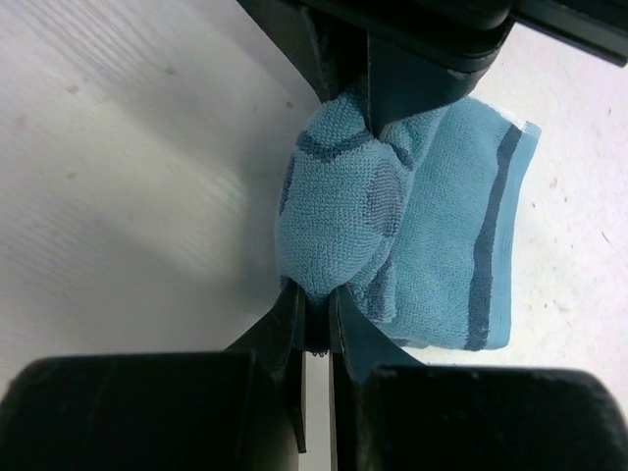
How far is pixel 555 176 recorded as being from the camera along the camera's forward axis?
0.771 ft

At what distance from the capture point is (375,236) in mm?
127

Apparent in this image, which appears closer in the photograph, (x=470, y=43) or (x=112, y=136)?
(x=470, y=43)

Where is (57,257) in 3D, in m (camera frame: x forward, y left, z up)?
(0.147, 0.102, -0.006)

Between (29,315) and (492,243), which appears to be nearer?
(29,315)

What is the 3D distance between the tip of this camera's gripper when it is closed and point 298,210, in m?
0.038

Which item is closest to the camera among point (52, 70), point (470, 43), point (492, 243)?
point (470, 43)

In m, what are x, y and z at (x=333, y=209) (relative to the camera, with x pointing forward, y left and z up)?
(0.121, -0.004, 0.010)

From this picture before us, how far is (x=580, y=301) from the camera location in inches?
10.07

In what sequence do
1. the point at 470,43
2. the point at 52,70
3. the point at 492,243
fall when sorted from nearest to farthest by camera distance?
1. the point at 470,43
2. the point at 52,70
3. the point at 492,243

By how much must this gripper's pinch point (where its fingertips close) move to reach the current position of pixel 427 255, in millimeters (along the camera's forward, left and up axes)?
(28, -50, 12)

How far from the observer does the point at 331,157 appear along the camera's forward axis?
12.0cm

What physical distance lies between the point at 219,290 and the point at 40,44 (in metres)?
0.114

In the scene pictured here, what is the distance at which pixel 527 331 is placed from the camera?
0.792ft

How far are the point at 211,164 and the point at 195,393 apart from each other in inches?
5.66

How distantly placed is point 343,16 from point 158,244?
4.93 inches

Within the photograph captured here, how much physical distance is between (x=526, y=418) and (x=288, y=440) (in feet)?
0.142

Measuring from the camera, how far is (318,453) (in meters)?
0.198

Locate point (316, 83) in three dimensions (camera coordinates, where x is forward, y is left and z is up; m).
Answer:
(0.108, 0.002, 0.044)

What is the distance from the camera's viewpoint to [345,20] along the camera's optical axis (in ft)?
0.215

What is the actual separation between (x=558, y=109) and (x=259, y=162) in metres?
0.186

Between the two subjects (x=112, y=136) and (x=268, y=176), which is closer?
(x=112, y=136)

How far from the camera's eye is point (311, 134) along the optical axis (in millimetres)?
121

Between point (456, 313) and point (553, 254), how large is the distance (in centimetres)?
10.6

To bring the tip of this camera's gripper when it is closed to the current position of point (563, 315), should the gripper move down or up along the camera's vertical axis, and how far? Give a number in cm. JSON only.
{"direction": "down", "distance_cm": 3.1}

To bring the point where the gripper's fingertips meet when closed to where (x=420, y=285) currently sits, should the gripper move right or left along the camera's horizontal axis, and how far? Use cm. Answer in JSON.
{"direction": "right", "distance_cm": 4.6}

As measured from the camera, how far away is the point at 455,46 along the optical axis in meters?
0.060
